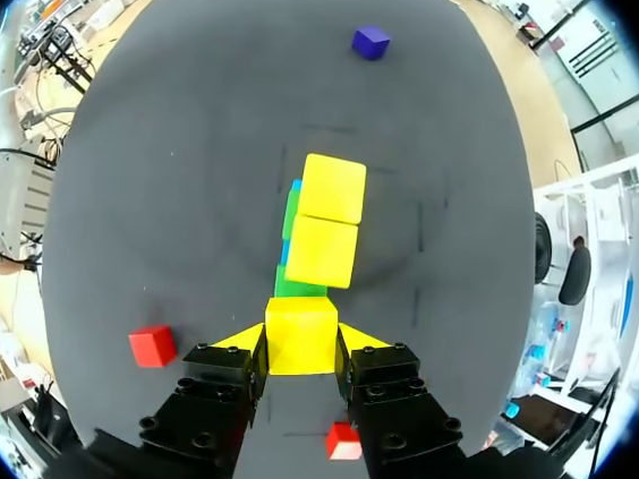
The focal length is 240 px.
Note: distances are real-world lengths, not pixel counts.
What distance is there between the spot at (374,384) and the spot at (170,256)? About 19.2 cm.
Say whether the spot at (170,256) sits closer to the lens than the spot at (511,258) does. Answer yes or no. Yes.
Compute the norm of the vector from the spot at (373,285) to the spot at (511,258). About 18.6 cm.
What is the distance between the camera and the spot at (303,108)? About 20.5 cm.
Depth to the spot at (374,384), please. About 6.4 cm.
Any idea how far the spot at (303,108) is from the spot at (431,304)? About 22.2 cm.
